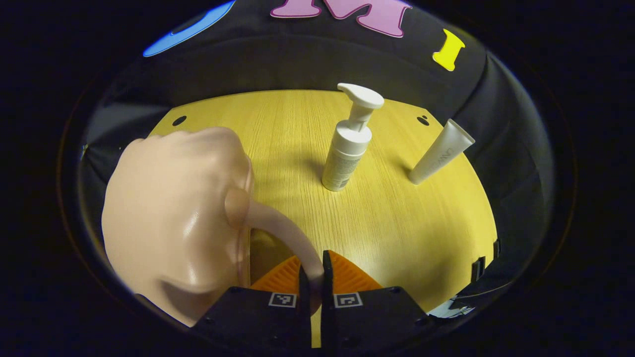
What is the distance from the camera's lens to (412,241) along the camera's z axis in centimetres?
24.0

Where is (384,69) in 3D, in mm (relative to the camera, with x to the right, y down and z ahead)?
(217, -410, 352)

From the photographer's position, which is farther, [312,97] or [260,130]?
[312,97]

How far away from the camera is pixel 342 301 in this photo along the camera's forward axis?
0.059 meters

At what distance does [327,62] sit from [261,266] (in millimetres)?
565

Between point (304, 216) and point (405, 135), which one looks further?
point (405, 135)

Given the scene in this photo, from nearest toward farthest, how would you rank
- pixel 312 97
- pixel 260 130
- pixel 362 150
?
1. pixel 362 150
2. pixel 260 130
3. pixel 312 97

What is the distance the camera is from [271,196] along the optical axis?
262 mm

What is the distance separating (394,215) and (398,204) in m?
0.028

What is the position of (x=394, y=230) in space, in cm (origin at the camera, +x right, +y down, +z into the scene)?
(13.9, 10.1, 25.0)

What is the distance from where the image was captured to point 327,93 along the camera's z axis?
1.503 feet

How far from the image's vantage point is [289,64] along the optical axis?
1.090 ft

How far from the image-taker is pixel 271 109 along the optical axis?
0.386 m

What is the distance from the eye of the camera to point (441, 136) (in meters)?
0.202

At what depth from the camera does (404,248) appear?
0.232 metres

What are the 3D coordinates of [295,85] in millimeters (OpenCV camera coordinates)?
(-70, -358, 430)

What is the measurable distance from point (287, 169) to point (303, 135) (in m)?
0.108

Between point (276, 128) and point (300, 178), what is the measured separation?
164 millimetres

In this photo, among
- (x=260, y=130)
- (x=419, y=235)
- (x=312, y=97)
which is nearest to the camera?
(x=419, y=235)

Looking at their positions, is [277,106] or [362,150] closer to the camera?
[362,150]

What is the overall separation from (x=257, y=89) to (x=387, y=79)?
446 millimetres

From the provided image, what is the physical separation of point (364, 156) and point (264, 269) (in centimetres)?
31.1

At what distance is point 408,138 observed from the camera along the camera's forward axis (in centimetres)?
39.2
